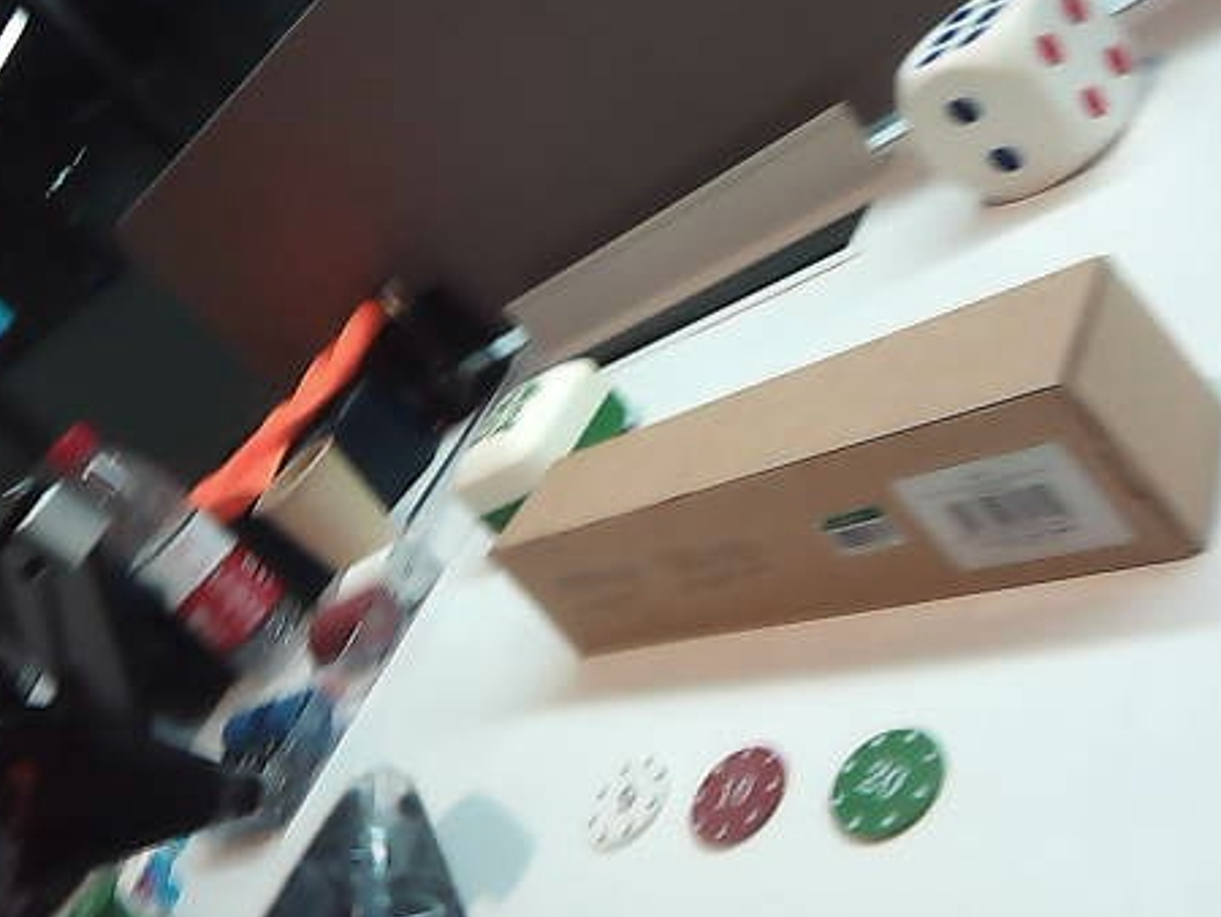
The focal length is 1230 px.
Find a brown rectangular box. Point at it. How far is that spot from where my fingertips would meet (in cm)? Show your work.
Where the fingertips would meet: pixel (380, 793), depth ≈ 9.6 cm
Brown rectangular box: pixel (1026, 438), depth ≈ 35.7 cm
Forward = object depth − fingertip depth = 35.7 − 9.6 = 26.1 cm
Right of the fingertips ≈ 16.2 cm
Down from the fingertips ≈ -0.1 cm
Straight-line distance = √(forward² + right² + down²) = √(26.1² + 16.2² + (-0.1)²) = 30.7 cm
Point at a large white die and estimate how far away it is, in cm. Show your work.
Position in the image: (1018, 88)
Opposite edges: (963, 5), (1073, 170)
Apparent span = √((1073 − 963)² + (170 − 5)²) = 198 px
Actual span ≈ 9.9 cm
Distance = focal length × actual span / apparent span = 1230 × 9.9 / 198 = 61.5 cm
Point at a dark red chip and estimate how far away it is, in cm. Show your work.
Position in the image: (736, 798)
Opposite edges: (714, 845), (763, 748)
Apparent span = √((763 − 714)² + (845 − 748)²) = 109 px
Actual span ≈ 3.6 cm
Distance = focal length × actual span / apparent span = 1230 × 3.6 / 109 = 40.6 cm
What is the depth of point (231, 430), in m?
3.487
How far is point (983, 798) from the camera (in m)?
0.338
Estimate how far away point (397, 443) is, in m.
1.027
